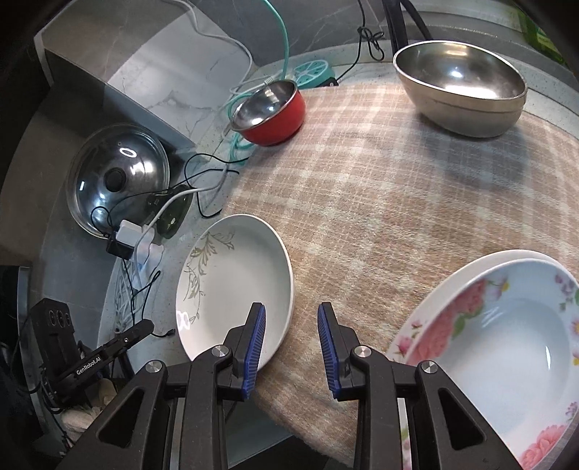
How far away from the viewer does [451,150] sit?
15.9 cm

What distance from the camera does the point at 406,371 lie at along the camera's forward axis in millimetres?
68

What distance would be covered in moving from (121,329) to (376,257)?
66.1cm

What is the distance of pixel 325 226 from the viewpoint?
8.41 inches

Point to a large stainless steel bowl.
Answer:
(460, 86)

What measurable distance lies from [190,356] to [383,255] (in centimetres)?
23.2

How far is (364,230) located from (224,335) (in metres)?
0.19

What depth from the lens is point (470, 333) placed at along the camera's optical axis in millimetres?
106

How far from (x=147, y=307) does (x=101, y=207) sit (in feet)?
0.92

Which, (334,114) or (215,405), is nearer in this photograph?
(215,405)

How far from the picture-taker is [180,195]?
1.120 ft

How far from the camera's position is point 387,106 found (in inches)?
8.49

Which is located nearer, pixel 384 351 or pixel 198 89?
pixel 384 351

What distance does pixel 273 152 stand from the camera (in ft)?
0.95

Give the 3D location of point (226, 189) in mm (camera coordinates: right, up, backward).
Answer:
(-115, 110, -379)

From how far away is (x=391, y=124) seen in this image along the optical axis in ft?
0.67

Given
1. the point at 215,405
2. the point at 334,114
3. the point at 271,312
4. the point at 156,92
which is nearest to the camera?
the point at 215,405

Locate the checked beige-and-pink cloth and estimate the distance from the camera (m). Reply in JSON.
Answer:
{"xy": [380, 202], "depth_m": 0.188}

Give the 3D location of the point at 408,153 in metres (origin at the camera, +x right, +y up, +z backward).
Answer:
(0.117, 0.097, -0.184)
